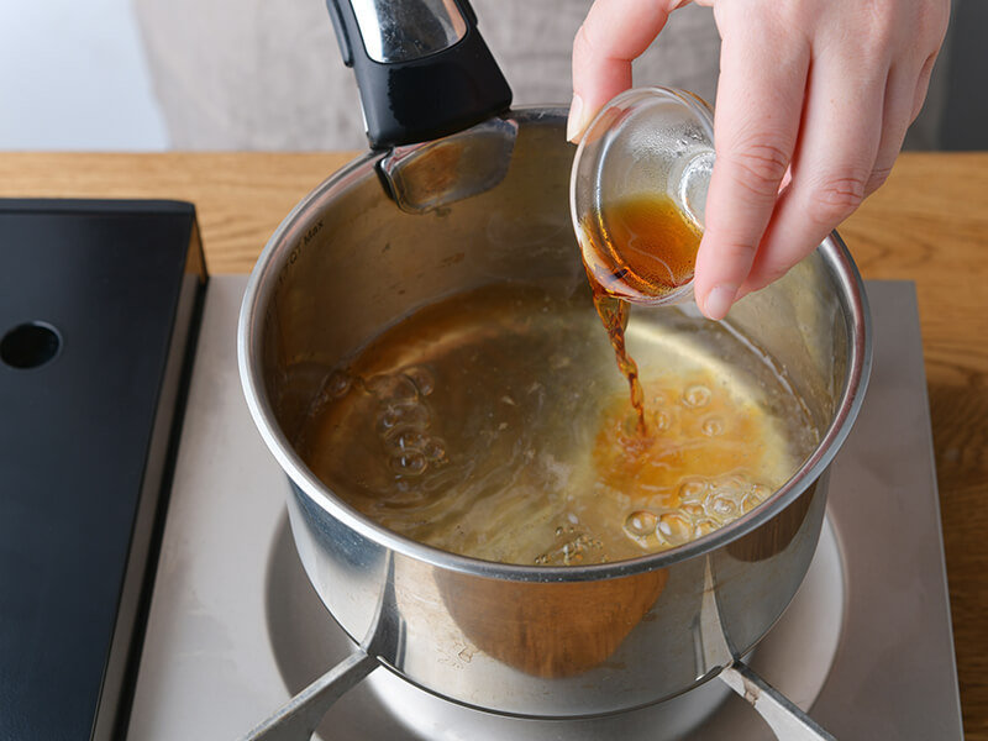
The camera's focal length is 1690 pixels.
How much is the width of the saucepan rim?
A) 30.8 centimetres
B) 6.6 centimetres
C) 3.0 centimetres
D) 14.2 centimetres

D

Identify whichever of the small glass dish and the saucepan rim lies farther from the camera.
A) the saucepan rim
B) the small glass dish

B

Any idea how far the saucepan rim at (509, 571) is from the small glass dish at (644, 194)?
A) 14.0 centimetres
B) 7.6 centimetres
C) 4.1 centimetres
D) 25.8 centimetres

A

